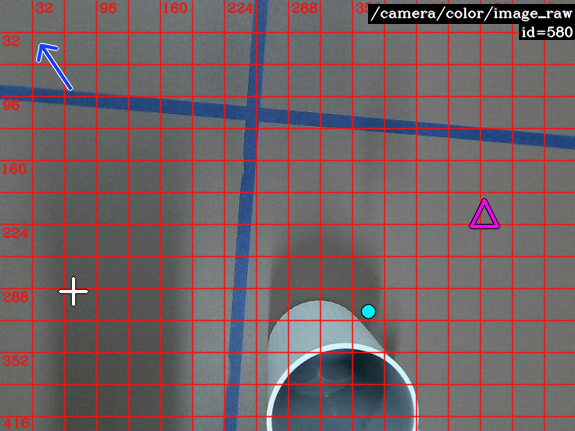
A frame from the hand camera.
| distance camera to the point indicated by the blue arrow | 11 in |
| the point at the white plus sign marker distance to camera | 12 in |
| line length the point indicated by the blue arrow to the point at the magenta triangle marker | 13 in |
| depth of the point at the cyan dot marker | 12 in |
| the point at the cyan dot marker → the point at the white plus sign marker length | 9 in |
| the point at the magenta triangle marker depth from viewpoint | 13 in |
